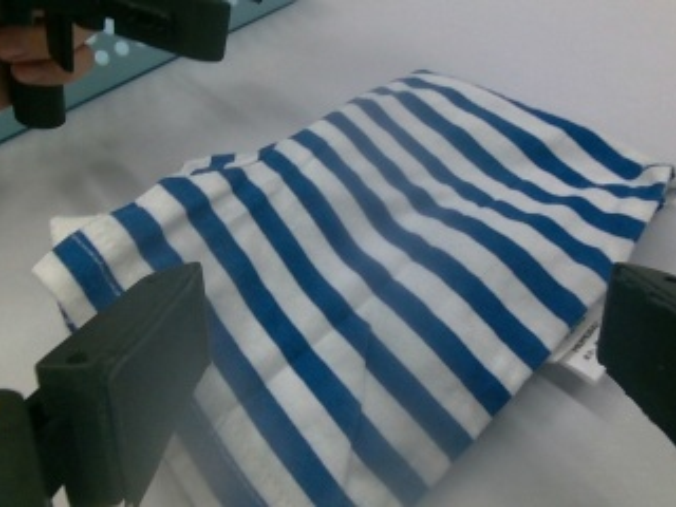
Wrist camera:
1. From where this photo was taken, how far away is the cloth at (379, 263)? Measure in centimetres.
16.6 centimetres
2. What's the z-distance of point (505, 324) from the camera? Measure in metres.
0.144 metres
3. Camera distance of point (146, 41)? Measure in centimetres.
17.8 centimetres
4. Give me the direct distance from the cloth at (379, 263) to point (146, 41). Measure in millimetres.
122 millimetres
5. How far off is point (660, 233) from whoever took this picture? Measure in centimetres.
16.8 centimetres
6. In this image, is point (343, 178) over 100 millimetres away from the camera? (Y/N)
Y
